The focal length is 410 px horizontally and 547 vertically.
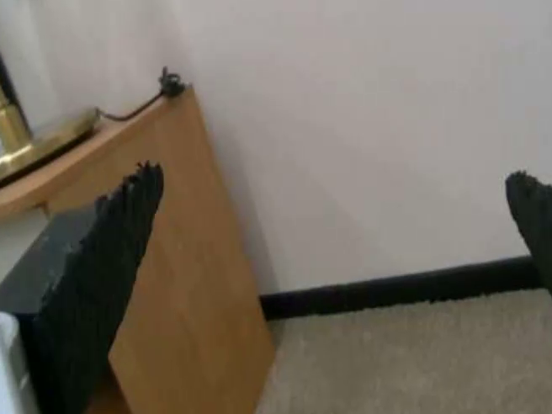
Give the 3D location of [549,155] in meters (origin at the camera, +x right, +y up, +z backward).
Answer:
(0.436, 0.062, -0.629)

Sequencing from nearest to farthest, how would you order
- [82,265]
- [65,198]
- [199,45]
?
[82,265]
[65,198]
[199,45]

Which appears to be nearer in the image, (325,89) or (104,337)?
(104,337)

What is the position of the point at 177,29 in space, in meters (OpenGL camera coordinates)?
(-0.186, 0.254, -0.782)

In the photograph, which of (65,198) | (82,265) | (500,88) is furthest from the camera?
(500,88)

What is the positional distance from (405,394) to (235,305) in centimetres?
31.1

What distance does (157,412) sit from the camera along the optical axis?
22.15 inches

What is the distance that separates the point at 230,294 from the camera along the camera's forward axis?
743 mm

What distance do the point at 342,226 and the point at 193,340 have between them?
32.9 cm

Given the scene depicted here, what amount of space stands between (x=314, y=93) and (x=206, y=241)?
0.270 meters

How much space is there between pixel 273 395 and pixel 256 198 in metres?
0.290

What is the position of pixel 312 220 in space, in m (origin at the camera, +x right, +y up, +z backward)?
(0.075, -0.019, -0.826)

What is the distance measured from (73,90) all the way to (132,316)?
0.553 meters

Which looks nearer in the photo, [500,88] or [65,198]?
[65,198]

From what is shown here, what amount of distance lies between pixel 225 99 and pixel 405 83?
0.338m

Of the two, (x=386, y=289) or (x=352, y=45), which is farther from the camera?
(x=386, y=289)

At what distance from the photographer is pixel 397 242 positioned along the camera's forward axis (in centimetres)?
77.9

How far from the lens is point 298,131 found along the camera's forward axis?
2.521ft

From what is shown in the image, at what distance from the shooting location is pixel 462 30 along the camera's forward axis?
1.990 feet

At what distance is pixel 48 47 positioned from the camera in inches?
35.78

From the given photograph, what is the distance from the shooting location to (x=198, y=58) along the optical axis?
2.588 feet

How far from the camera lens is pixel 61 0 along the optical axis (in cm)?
85.3

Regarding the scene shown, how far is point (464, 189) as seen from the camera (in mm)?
697
